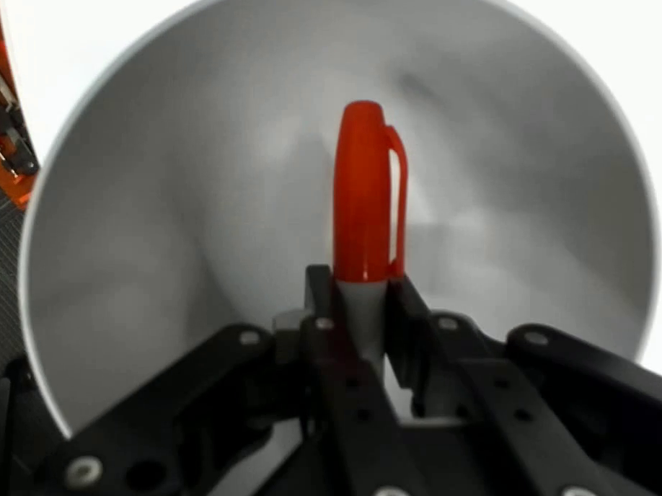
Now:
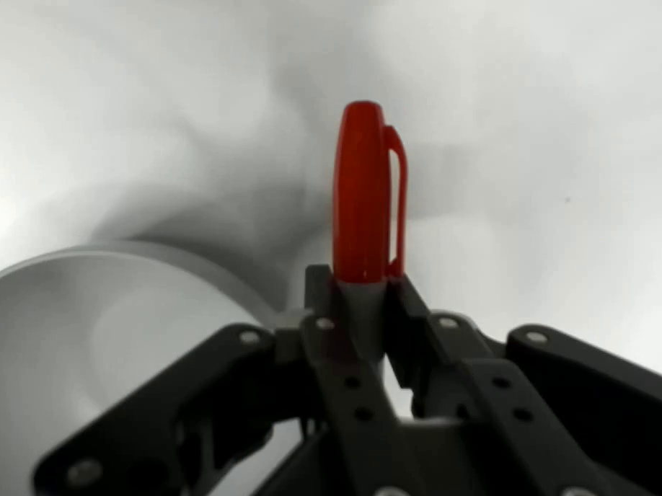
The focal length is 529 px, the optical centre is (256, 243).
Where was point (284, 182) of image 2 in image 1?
out of view
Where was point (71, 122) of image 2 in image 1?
out of view
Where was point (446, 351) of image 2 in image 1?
on the gripper
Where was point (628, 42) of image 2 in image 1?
out of view
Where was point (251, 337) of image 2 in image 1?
on the gripper
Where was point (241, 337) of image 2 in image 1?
on the gripper
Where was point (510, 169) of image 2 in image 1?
out of view
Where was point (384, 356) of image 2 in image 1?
on the gripper
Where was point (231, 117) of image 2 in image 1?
out of view
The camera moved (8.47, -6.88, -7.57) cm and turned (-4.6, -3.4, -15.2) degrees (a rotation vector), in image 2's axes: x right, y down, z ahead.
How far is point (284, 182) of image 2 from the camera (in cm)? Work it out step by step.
Same point in image 1: out of view, so can't triangulate
Estimated depth ≈ 23.6 cm
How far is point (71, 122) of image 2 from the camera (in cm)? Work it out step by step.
Same point in image 1: out of view, so can't triangulate
Estimated depth ≈ 24.3 cm
